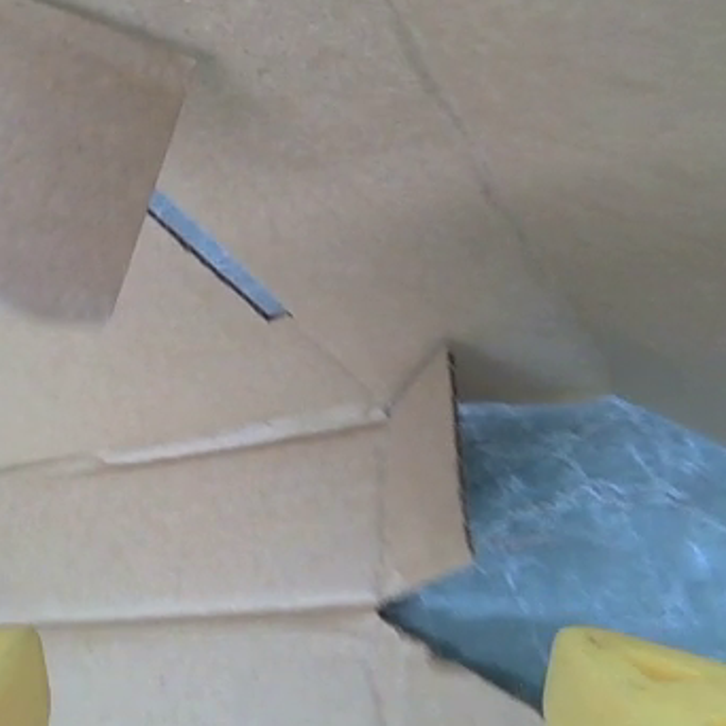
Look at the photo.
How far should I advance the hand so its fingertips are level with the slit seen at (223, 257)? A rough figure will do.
About 8 cm.
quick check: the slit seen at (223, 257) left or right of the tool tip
Left, no doubt.
